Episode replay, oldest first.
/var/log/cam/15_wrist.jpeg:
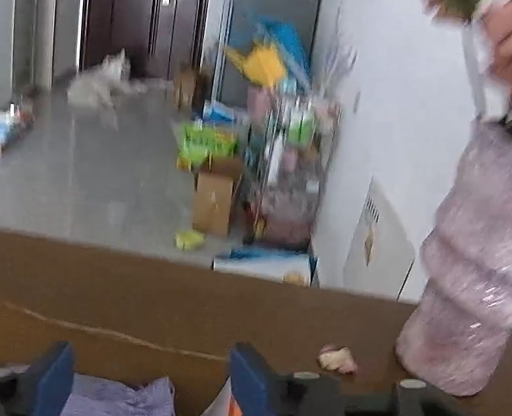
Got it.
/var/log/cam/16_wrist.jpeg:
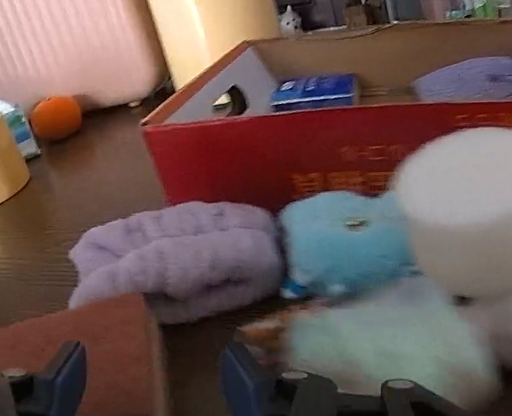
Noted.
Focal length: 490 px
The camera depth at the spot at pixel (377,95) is 1.5 ft.
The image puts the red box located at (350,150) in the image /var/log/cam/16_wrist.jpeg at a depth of 0.8 ft.
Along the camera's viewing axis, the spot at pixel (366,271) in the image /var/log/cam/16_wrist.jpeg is 0.7 ft out.
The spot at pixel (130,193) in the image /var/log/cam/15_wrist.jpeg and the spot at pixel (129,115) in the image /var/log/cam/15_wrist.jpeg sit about 4.4 ft from each other.
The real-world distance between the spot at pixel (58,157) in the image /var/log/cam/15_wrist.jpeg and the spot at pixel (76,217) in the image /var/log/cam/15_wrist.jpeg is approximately 2.4 ft.
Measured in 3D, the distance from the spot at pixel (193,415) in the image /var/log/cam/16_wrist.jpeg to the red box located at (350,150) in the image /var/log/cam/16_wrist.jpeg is 0.5 ft.
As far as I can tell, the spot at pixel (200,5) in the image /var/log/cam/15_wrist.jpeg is 13.9 ft from the camera.
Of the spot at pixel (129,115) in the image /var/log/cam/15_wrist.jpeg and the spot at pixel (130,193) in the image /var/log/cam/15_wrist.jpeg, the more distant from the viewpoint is the spot at pixel (129,115) in the image /var/log/cam/15_wrist.jpeg.
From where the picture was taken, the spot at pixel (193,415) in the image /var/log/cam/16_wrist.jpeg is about 0.6 ft away.
